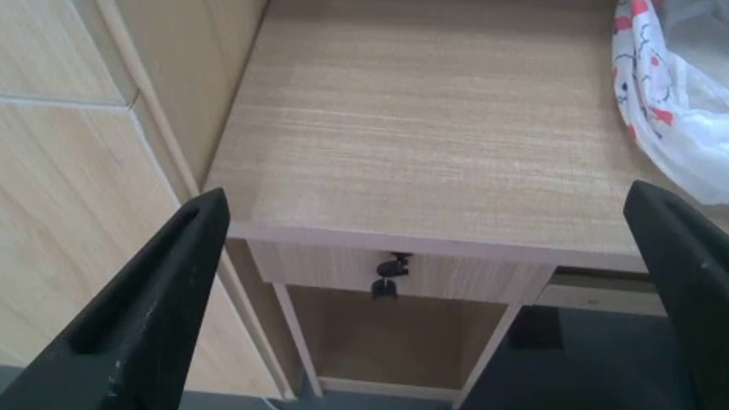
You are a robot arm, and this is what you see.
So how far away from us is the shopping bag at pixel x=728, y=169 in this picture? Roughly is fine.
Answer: roughly 388 mm
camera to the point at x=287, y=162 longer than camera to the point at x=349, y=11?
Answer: nope
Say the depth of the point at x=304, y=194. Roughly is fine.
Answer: roughly 433 mm
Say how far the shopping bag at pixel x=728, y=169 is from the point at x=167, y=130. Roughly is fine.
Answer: roughly 424 mm
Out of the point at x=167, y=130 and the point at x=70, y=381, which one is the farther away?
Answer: the point at x=167, y=130
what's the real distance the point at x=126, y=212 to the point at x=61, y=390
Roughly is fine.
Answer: roughly 401 mm
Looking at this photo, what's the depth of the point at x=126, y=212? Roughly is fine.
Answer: roughly 441 mm
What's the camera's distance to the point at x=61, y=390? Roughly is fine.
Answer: roughly 73 mm
